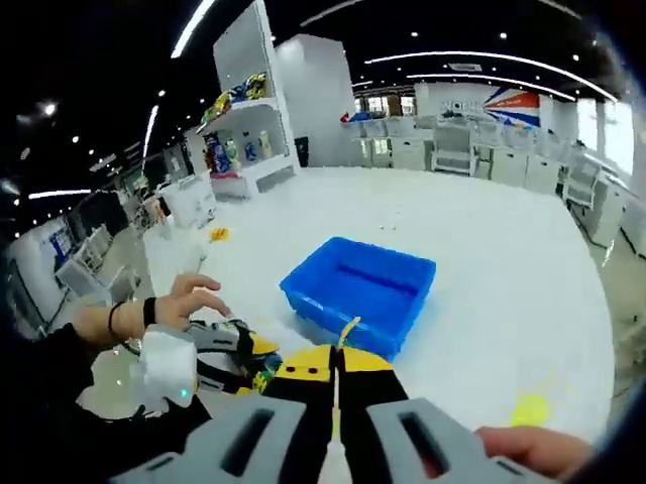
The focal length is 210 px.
Let me know the depth of the box at [361, 291]. Use centimetres. Tell me briefly. -> Around 40.7 cm.
Tell me the distance from the viewpoint to the white table at [485, 242]. Use centimetres. Answer in a sentence. -> It's roughly 45.2 cm from the lens.
Which one's further back, the surface at [367, 131] or the surface at [370, 308]? Tell me briefly. -> Farther: the surface at [367, 131]
The surface at [400, 137] is it farther from camera than the surface at [160, 304]? True or false? -> True
